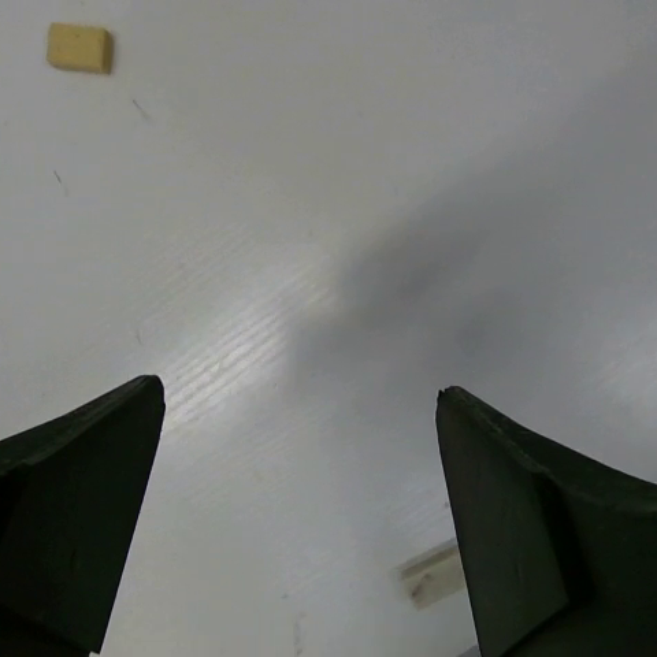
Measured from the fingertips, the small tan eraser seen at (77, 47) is 268 millimeters away.
